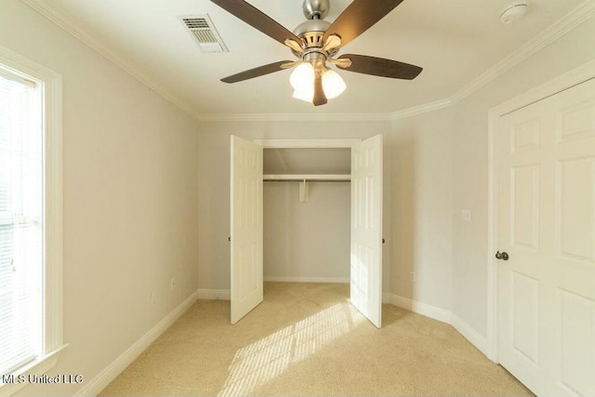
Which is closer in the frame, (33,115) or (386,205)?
(33,115)

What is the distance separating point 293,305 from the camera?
2910 mm

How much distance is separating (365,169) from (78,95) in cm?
247

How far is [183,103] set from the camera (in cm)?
269

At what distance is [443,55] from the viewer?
69.6 inches

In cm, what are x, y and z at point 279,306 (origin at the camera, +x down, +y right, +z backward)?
(129, -22, -288)

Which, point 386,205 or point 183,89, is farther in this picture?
point 386,205

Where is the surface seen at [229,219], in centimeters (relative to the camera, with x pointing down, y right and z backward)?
(28, -89, -315)

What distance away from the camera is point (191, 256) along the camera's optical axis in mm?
2947

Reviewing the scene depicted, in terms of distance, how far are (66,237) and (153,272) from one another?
935 mm

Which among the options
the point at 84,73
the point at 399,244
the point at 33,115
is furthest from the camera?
the point at 399,244

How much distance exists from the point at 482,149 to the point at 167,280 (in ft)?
10.6

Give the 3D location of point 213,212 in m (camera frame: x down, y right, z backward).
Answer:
(0.18, -1.10, -3.14)

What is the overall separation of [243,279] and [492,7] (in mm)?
2883

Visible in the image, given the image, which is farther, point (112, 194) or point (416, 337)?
point (416, 337)

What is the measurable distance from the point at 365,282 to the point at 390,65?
2162 millimetres

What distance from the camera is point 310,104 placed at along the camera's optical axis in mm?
2758

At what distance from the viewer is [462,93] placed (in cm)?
231

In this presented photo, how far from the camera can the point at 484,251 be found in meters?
2.09

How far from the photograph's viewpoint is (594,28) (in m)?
1.29

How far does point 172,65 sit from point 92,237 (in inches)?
55.7

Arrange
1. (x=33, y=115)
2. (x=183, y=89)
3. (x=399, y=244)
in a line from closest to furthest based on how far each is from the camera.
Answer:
(x=33, y=115), (x=183, y=89), (x=399, y=244)

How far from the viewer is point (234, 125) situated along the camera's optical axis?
3.10m
